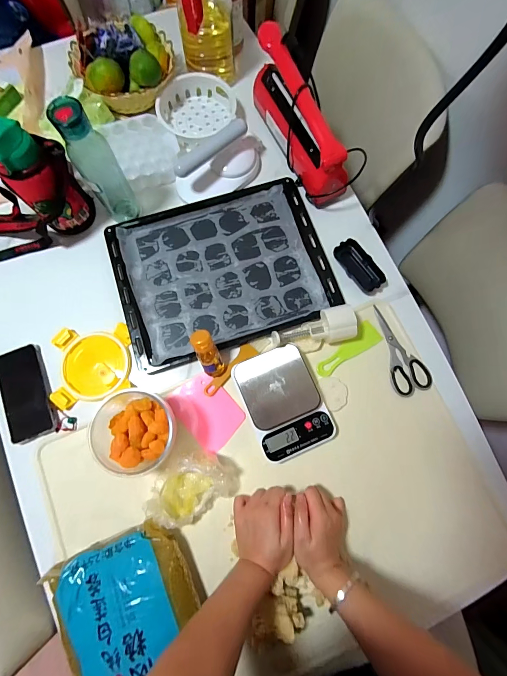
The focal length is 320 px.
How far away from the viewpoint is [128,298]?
59.6 centimetres

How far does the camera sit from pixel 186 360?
582 millimetres

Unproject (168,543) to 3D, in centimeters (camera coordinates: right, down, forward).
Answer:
(-12.8, 31.1, 48.4)

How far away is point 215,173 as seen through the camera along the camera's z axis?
65.5cm

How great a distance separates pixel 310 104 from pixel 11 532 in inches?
35.00

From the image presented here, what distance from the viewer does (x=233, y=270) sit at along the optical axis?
628 mm

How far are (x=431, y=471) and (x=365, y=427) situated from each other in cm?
13.5

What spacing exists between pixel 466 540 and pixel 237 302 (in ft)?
1.843

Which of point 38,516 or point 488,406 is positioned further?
point 488,406

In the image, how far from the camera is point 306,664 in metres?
0.476

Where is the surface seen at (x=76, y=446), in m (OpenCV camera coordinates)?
(-0.304, 0.186, 0.550)

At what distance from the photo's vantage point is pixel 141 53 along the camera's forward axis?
59.6cm

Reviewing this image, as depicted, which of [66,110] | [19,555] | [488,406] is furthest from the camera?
[488,406]

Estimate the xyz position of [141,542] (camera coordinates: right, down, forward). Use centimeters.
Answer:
(-16.8, 30.6, 47.9)

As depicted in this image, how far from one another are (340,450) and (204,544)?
273 millimetres

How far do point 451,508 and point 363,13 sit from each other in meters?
1.001

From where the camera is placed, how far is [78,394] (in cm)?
56.9

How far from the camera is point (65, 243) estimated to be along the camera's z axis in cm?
63.6

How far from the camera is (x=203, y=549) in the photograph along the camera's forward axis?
517mm

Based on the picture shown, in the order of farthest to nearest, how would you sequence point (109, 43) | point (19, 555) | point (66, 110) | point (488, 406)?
point (488, 406)
point (109, 43)
point (19, 555)
point (66, 110)

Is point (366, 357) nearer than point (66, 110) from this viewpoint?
No

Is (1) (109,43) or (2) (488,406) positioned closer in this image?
(1) (109,43)

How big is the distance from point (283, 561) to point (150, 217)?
639 mm
